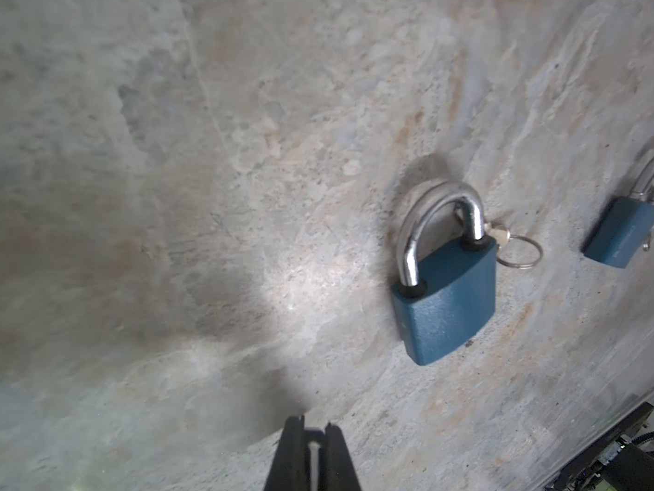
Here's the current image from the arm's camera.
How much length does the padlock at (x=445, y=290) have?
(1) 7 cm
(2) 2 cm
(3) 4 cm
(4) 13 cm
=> (1)
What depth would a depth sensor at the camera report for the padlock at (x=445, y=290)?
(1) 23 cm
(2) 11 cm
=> (2)
